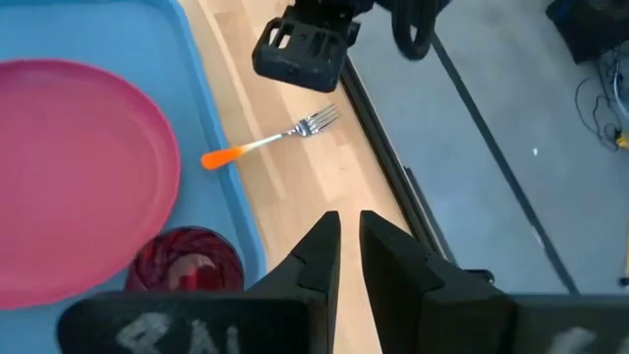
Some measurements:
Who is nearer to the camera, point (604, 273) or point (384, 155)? point (384, 155)
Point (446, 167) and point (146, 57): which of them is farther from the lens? point (446, 167)
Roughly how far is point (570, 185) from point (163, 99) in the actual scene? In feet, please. around 7.9 ft
